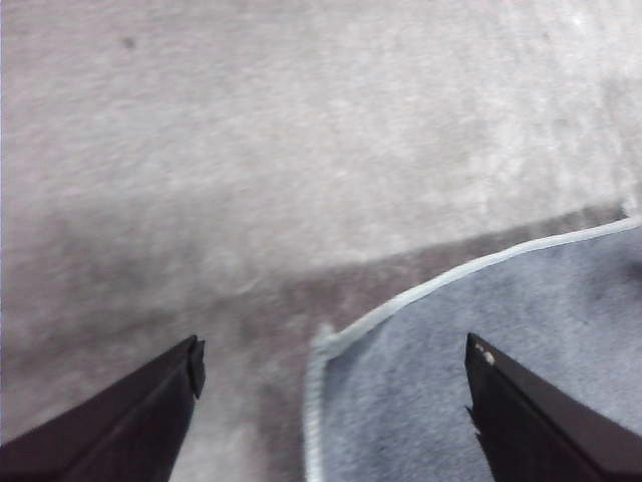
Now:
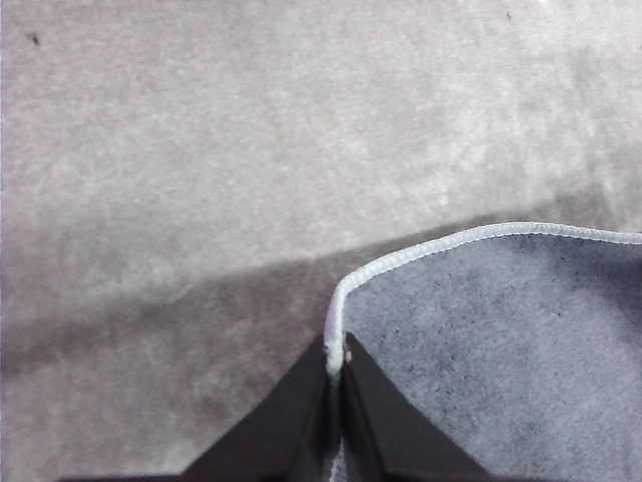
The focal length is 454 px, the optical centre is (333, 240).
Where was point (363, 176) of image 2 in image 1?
[411, 183]
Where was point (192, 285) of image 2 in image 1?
[258, 279]
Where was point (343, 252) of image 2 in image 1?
[391, 254]
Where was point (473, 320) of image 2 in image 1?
[508, 325]
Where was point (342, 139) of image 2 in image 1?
[393, 147]
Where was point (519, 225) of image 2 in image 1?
[550, 237]
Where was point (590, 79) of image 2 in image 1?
[619, 99]
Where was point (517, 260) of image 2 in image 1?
[548, 269]
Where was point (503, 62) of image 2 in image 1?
[540, 79]
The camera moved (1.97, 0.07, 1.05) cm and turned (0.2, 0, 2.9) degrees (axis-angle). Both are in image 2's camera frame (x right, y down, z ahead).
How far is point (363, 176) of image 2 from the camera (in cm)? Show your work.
In image 1: (411, 183)
Lens distortion: small
With the camera's turn undone = (411, 183) rotated by (-0.2, 0, -2.9) degrees = (408, 181)
Disparity in x = 408 - 363 = 45 px
Pixels from centre = 408 - 333 = 75 px
Depth = (focal length * move right - pixels from centre * move ahead) / disparity = (454 * 1.97 - 75 * 1.05) / 45 = (894.38 - 78.75) / 45 = 815.63 / 45 = 18.1 cm
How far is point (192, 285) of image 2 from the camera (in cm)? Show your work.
In image 1: (258, 279)
Lens distortion: small
With the camera's turn undone = (258, 279) rotated by (-0.2, 0, -2.9) degrees = (260, 284)
Disparity in x = 260 - 192 = 68 px
Pixels from centre = 260 - 333 = -73 px
Depth = (focal length * move right - pixels from centre * move ahead) / disparity = (454 * 1.97 - (-73) * 1.05) / 68 = (894.38 - (-76.65)) / 68 = 971.03 / 68 = 14.3 cm
